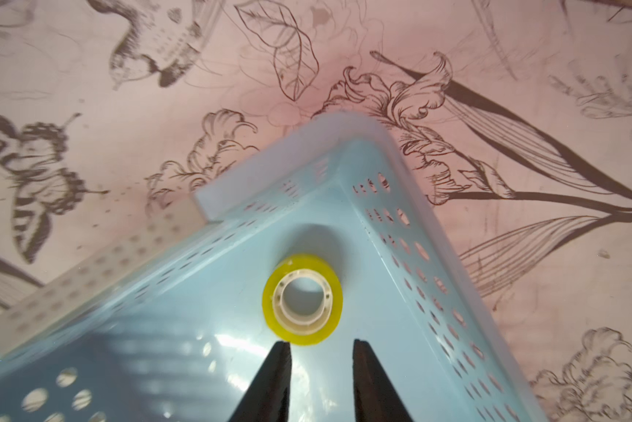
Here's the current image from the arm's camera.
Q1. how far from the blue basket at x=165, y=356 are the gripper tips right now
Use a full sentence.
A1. Right now, the blue basket is 130 mm from the gripper tips.

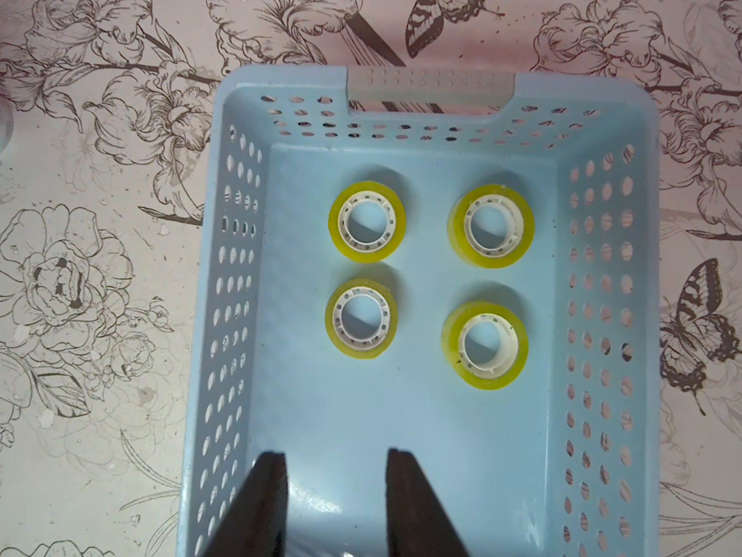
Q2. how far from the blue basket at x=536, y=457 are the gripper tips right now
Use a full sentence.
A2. Right now, the blue basket is 228 mm from the gripper tips.

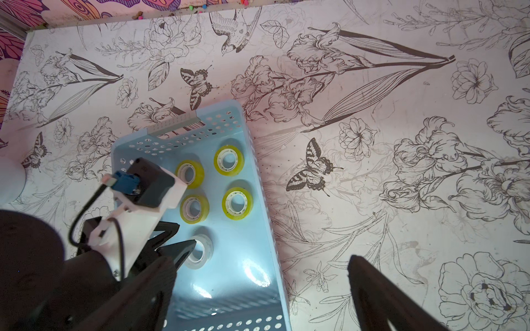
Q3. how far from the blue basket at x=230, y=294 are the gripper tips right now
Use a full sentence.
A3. Right now, the blue basket is 250 mm from the gripper tips.

